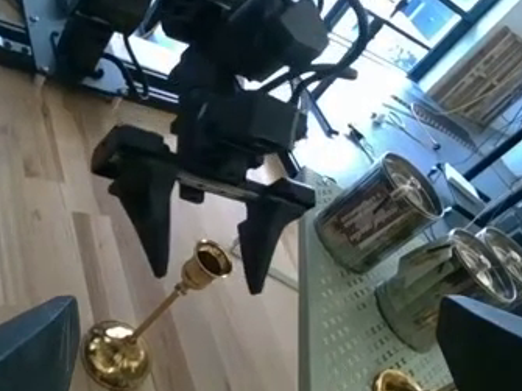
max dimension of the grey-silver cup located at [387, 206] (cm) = 11
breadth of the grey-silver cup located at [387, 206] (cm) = 7
